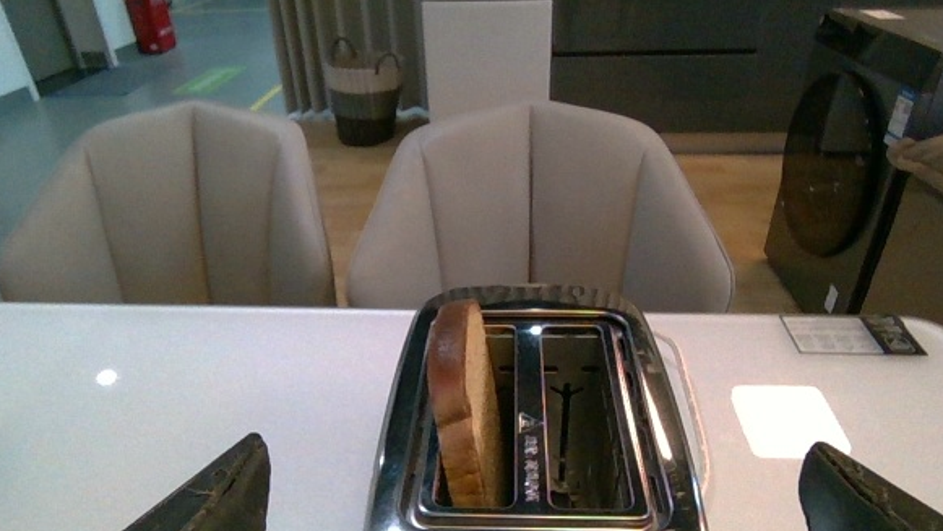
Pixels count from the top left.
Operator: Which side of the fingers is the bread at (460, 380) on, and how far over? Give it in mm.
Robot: 18 mm to the left
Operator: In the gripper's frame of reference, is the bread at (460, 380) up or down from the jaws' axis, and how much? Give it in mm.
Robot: 112 mm down
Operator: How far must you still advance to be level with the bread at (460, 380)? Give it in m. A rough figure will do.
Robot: ~0.18 m
